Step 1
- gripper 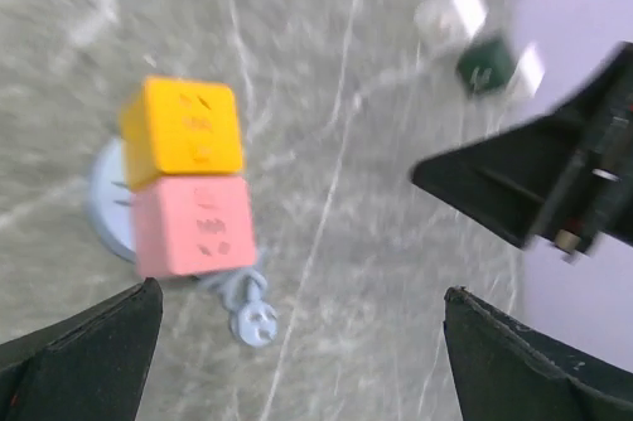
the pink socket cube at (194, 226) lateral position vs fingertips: left by 72 millimeters
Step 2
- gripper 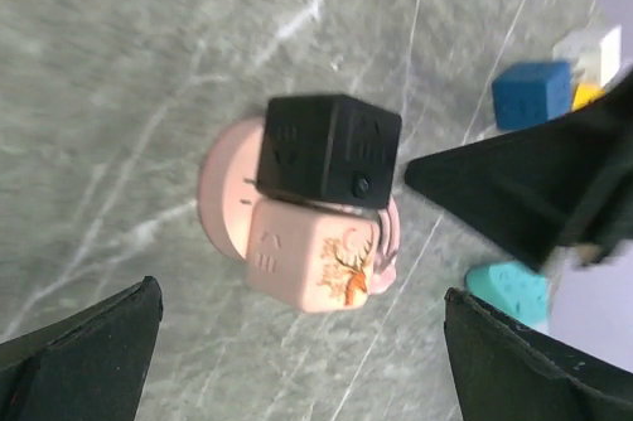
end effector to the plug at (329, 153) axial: 117 millimeters
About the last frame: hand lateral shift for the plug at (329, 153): right by 9 millimeters
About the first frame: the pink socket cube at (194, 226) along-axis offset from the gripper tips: 114 millimeters
